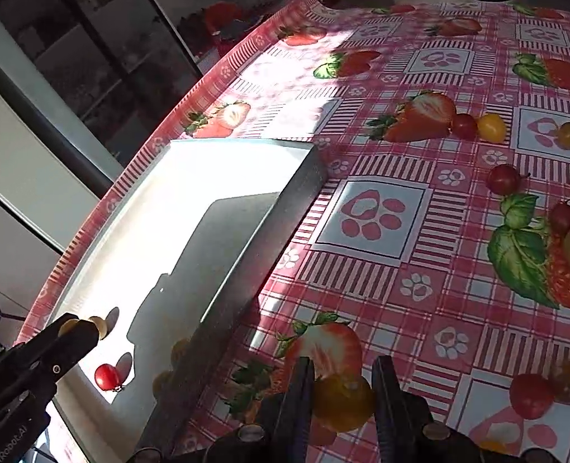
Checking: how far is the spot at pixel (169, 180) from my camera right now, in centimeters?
37.7

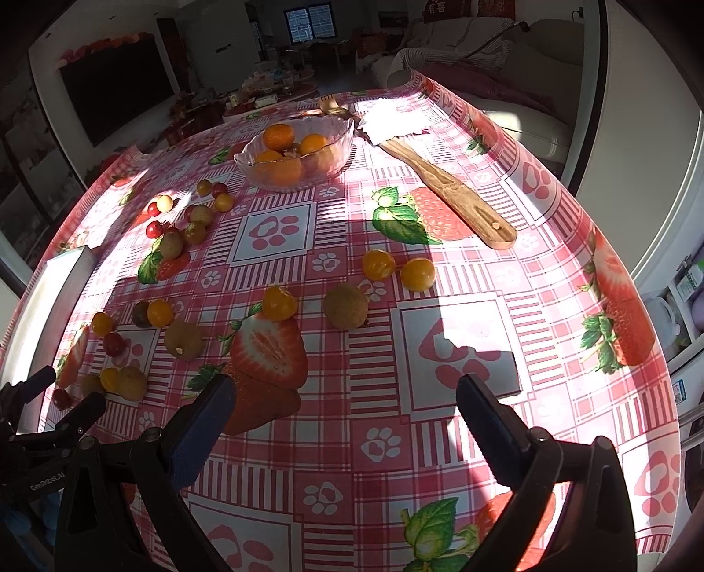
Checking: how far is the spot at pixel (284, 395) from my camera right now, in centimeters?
13.9

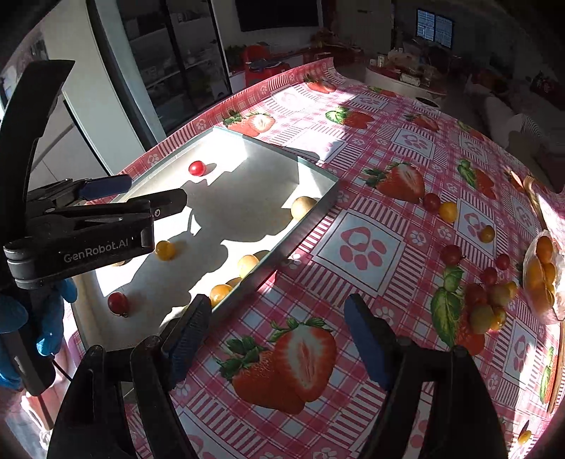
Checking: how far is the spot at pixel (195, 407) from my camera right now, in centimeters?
12.6

